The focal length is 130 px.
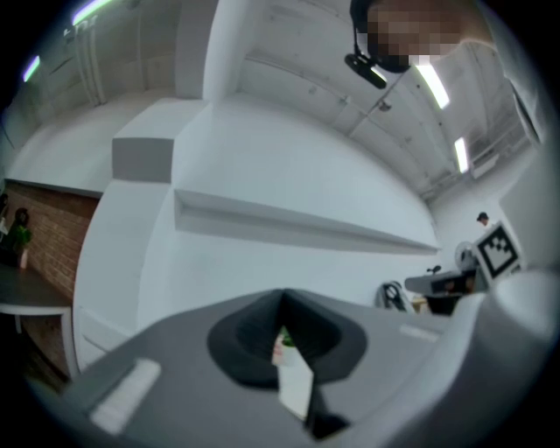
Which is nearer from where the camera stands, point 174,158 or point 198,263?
point 174,158

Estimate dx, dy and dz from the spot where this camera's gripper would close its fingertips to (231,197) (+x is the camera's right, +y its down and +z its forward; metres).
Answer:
(-0.243, -0.180, 0.487)

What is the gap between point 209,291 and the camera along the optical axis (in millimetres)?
535

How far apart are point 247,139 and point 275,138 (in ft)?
0.777

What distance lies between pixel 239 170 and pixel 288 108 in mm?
1434

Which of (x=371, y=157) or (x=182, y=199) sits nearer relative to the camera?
(x=182, y=199)

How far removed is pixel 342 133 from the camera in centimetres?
166.9

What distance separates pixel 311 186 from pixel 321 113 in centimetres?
146.2

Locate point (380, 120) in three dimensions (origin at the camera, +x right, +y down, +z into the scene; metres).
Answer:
(1.461, -1.529, 1.361)

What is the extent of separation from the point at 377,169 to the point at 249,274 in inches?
83.94

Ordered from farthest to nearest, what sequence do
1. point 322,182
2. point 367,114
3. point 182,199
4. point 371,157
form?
point 371,157, point 367,114, point 322,182, point 182,199

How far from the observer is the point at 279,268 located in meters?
0.708

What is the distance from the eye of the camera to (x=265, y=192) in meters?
0.677

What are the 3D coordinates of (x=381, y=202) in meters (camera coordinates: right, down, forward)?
(1.040, -0.222, 1.170)

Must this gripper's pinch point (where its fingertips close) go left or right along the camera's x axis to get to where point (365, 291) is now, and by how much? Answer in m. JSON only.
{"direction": "right", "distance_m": 0.646}

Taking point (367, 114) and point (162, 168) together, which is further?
point (367, 114)

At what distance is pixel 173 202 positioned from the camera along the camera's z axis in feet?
1.733

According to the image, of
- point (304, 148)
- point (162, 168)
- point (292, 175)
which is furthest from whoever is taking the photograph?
point (304, 148)

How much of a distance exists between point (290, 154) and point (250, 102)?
93.4 cm

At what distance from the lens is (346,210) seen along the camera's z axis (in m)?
0.872

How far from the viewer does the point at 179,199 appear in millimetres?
579

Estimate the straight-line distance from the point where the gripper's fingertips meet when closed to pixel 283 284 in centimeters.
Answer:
63.2

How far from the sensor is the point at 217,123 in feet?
2.582

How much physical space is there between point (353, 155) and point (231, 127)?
4.668 feet

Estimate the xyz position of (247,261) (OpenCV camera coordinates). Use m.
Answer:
(-0.176, 0.195, 0.661)

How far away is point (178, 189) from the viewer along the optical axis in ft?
1.695

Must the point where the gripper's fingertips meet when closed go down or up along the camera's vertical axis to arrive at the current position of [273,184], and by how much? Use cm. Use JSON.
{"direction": "up", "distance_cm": 27.6}
